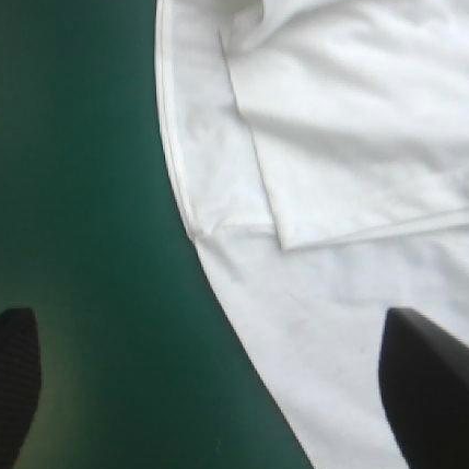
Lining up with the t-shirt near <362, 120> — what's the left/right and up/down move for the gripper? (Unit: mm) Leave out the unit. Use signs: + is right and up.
(92, 4)

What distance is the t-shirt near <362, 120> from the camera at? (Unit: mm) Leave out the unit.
324

